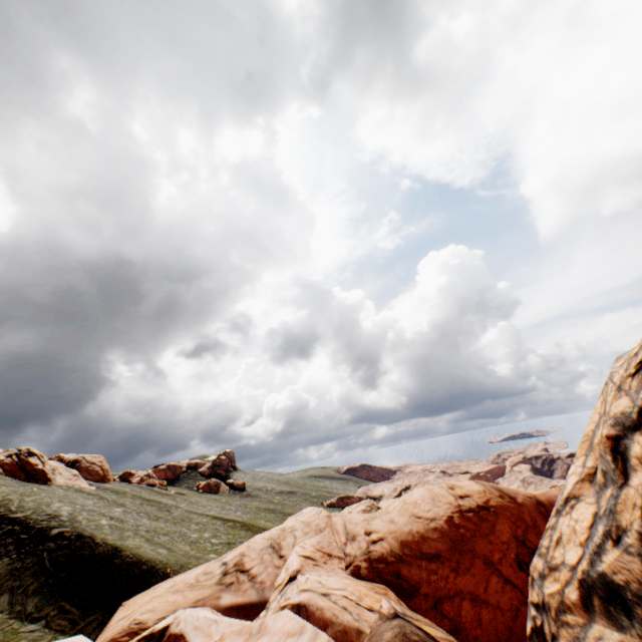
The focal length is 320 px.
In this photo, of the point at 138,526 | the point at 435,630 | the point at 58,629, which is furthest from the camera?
the point at 138,526

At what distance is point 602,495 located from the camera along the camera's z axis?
9.09 meters

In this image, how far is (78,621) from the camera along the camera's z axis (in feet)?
71.0

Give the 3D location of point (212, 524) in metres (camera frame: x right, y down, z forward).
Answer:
(-19.16, 35.75, 56.50)

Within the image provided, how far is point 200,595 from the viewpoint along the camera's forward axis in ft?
48.3

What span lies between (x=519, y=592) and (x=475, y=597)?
1818 mm

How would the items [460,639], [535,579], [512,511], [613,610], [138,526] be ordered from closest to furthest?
[613,610], [535,579], [460,639], [512,511], [138,526]

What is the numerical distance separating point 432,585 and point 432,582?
0.34 feet

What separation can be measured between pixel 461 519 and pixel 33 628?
2798cm

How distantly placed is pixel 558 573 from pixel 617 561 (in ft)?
7.38

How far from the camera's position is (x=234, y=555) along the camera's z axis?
55.7 ft

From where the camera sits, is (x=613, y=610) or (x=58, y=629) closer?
(x=613, y=610)

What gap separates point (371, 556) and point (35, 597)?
24881 millimetres

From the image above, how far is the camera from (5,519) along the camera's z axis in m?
27.6

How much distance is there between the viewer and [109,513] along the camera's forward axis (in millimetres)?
46594

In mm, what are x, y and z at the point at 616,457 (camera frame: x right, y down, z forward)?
(8096, 3752, 8797)

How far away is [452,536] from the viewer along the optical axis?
14.9 meters

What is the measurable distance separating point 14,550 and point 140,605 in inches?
655

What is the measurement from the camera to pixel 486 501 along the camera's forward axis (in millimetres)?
16062

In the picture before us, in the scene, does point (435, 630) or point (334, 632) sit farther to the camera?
point (334, 632)

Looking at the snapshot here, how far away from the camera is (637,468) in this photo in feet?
27.0

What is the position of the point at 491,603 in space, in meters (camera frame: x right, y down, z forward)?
(7.15, 11.88, 13.51)

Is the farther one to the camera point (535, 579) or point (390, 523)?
point (390, 523)
